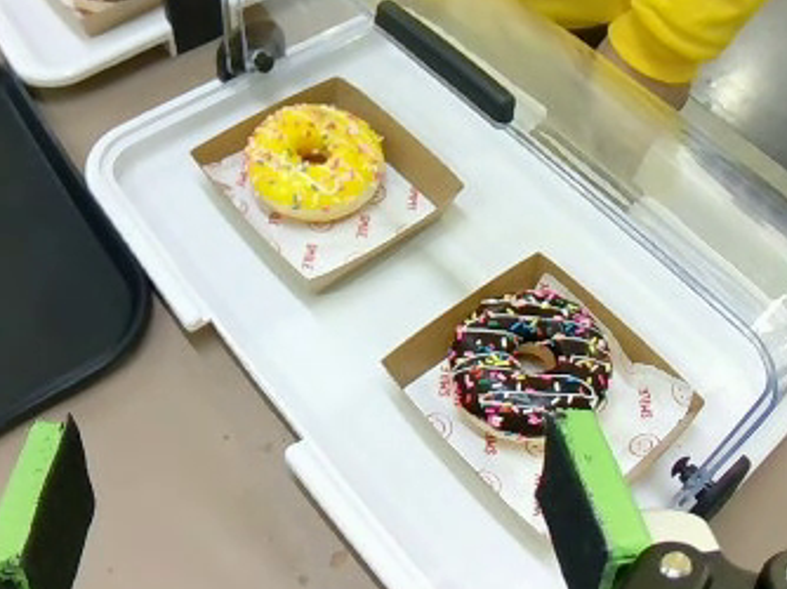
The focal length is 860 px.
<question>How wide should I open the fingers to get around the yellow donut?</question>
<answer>3.7 inches</answer>
